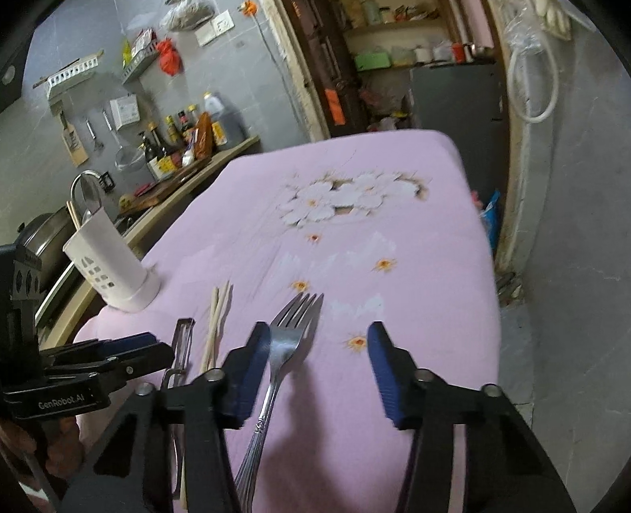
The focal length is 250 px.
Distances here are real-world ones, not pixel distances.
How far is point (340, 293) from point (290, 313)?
0.125ft

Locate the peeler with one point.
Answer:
(181,347)

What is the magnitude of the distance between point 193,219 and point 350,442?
40.3cm

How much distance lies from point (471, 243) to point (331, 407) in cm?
16.1

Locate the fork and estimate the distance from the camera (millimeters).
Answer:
(283, 347), 144 millimeters

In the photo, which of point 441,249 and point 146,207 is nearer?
point 441,249

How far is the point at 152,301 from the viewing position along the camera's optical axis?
0.25 meters

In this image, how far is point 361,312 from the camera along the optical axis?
15.5cm

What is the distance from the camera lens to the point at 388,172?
30.0 cm

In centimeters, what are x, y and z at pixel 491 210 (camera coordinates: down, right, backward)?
(-21.6, 79.1, -88.9)

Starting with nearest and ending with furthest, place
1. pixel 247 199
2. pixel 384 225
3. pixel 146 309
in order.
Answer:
pixel 384 225 → pixel 146 309 → pixel 247 199

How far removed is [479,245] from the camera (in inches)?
6.73

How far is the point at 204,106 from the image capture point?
80.5cm

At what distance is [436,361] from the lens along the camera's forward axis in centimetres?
11.6

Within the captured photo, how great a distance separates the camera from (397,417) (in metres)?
0.06

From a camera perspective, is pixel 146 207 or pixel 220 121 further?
pixel 220 121

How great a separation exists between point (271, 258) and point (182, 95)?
1049 mm

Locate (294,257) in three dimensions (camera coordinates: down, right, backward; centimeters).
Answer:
(0.1, -1.9, -21.8)

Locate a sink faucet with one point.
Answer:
(90, 173)

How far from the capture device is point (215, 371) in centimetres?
7.6
